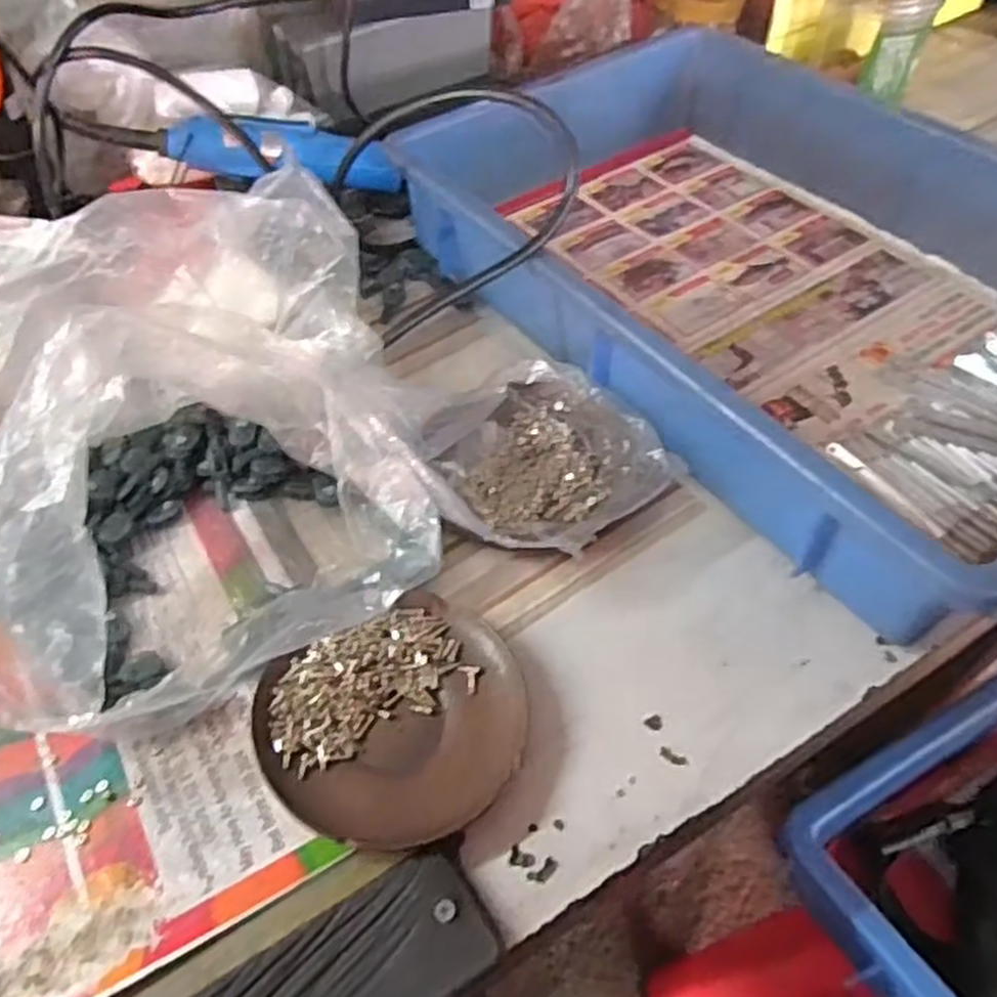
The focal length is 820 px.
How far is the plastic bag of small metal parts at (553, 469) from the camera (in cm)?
42.3
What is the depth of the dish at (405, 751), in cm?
35.3
